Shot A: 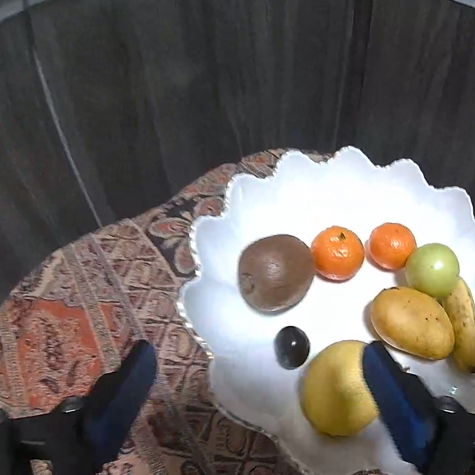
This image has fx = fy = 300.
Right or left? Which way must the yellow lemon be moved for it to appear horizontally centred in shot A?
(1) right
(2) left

2

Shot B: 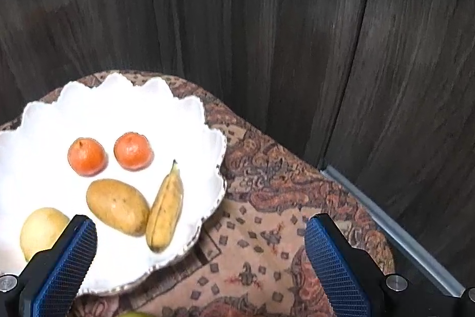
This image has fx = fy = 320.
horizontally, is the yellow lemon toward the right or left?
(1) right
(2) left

2

